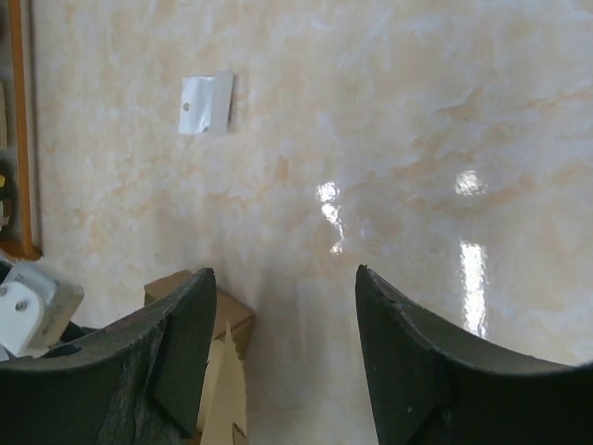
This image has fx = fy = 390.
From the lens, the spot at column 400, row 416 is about 9.0 centimetres away.
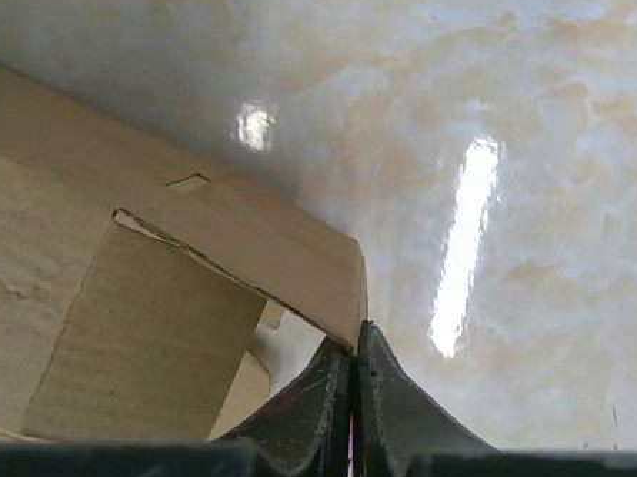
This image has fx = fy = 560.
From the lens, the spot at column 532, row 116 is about 20.5 centimetres away.
